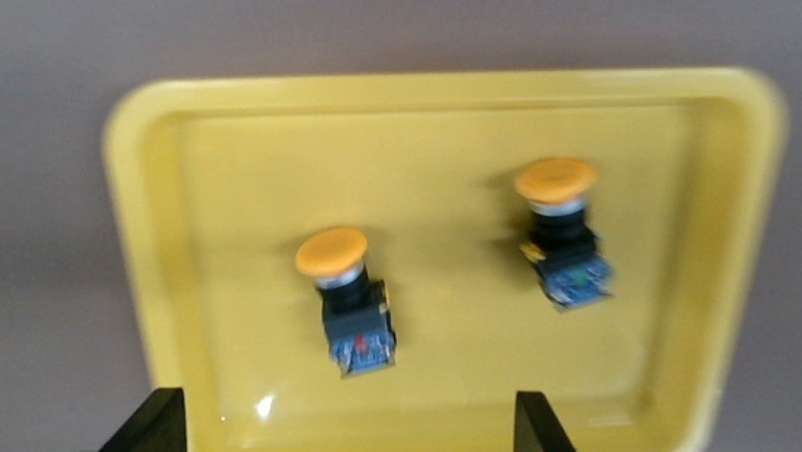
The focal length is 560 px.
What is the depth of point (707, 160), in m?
0.309
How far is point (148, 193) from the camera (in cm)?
28.4
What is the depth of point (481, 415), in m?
0.375
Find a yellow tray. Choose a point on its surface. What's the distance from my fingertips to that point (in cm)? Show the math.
Where the fingertips would meet: pixel (357, 404), depth ≈ 16.4 cm
Yellow tray: pixel (145, 213), depth ≈ 28.6 cm
Ahead = object depth − fingertip depth = 28.6 − 16.4 = 12.2 cm
Right of the fingertips ≈ -11.7 cm
Down from the fingertips ≈ -5.3 cm
Straight-line distance = √(ahead² + right² + down²) = √(12.2² + (-11.7)² + (-5.3)²) = 17.7 cm
